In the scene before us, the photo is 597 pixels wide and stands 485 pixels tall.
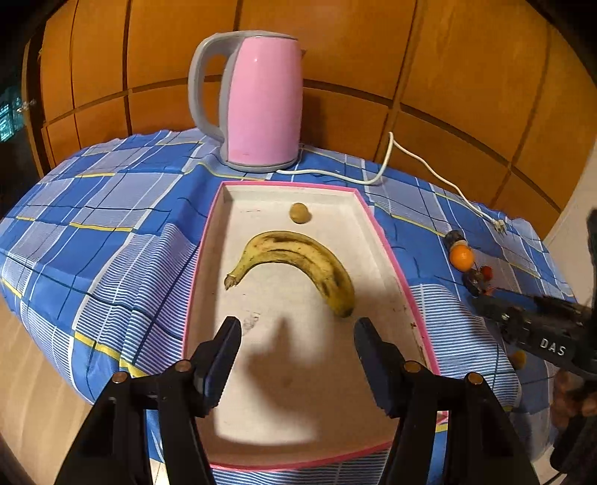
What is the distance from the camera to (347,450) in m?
0.116

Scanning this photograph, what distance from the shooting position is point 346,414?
14.1 cm

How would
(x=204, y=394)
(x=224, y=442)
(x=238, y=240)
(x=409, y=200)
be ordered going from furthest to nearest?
(x=409, y=200) → (x=238, y=240) → (x=224, y=442) → (x=204, y=394)

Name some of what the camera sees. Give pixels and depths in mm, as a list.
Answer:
- worktop (112, 209): 271 mm
- pink-rimmed tray (209, 239): 220 mm
- pink kettle (261, 105): 281 mm

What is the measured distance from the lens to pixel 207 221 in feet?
0.718

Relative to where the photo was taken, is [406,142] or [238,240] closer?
[238,240]

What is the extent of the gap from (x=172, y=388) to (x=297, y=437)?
0.112 metres

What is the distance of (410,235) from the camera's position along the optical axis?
312 mm

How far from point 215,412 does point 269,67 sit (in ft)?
1.313

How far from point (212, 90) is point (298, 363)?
23.67 inches

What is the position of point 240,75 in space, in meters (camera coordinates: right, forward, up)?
(-0.081, 0.244, 0.266)

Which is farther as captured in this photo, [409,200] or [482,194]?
[482,194]

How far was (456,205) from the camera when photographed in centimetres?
42.7

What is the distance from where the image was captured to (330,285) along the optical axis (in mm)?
194

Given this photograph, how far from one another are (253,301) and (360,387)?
11.8 centimetres

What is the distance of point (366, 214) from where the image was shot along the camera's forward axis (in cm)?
27.4

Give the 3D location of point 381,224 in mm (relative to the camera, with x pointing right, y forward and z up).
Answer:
(120, 307, 50)

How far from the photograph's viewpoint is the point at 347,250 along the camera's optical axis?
0.856ft
